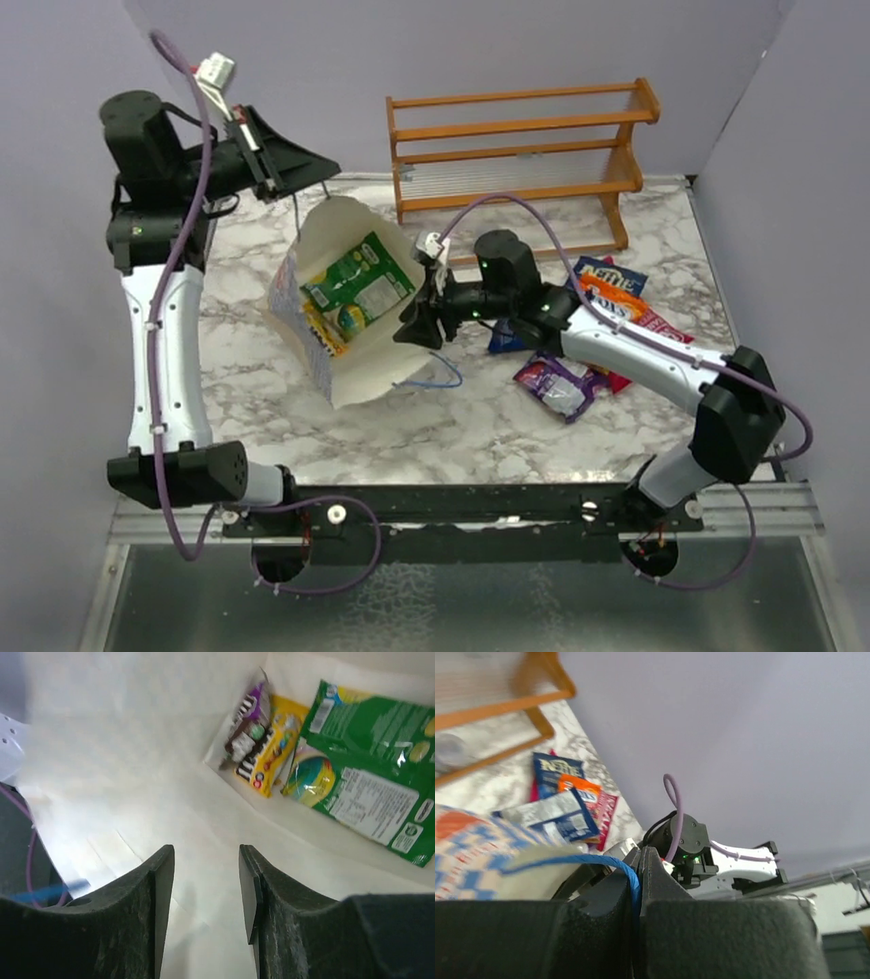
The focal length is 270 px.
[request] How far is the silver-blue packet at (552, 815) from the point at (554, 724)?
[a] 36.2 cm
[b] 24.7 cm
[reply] [a] 36.2 cm
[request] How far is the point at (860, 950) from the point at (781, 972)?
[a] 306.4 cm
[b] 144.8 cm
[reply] [a] 306.4 cm
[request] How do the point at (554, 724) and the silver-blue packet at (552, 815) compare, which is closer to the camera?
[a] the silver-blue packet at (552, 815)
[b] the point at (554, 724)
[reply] [a] the silver-blue packet at (552, 815)
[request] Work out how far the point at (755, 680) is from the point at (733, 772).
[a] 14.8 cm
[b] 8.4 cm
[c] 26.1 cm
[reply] [c] 26.1 cm
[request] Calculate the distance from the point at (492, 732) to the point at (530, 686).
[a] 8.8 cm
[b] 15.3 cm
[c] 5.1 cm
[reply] [b] 15.3 cm
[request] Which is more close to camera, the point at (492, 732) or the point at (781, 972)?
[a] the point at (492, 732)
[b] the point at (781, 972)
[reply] [b] the point at (781, 972)
